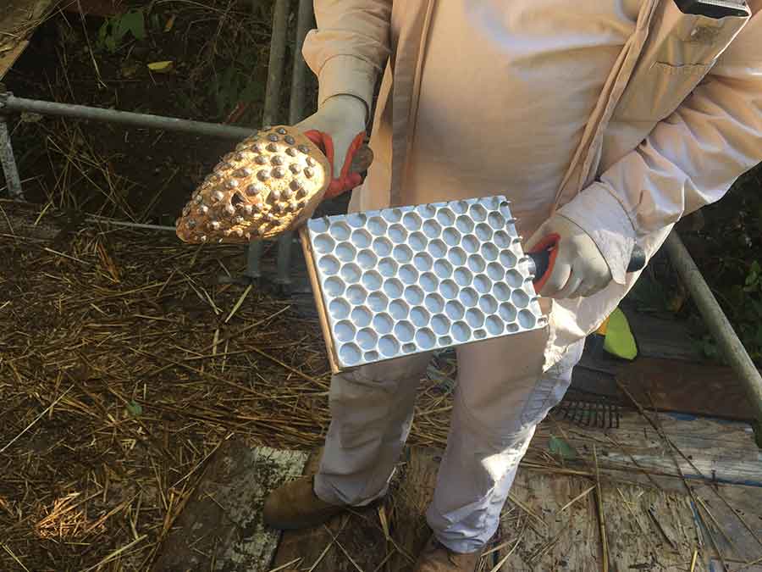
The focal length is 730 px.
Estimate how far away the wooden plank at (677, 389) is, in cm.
195.6
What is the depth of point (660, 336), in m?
2.107
